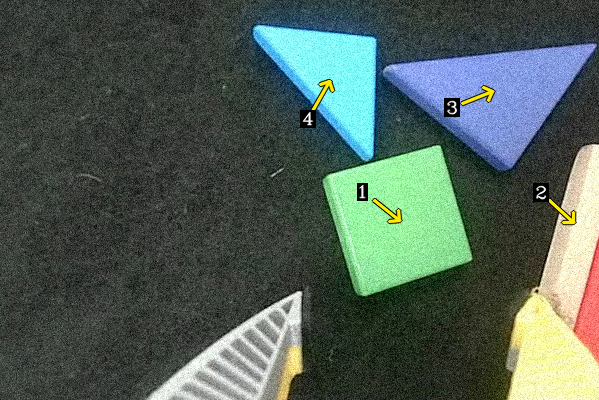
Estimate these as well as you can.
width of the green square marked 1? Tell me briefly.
Maybe 1.4 inches.

